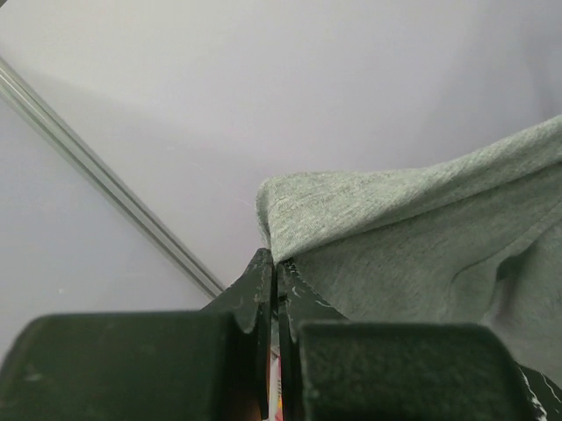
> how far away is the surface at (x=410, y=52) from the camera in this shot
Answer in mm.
518
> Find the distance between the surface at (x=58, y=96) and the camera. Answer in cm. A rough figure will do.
56
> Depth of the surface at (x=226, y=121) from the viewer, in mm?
576
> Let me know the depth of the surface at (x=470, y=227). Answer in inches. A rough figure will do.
6
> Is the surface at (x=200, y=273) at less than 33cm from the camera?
nope
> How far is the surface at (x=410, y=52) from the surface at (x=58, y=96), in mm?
572
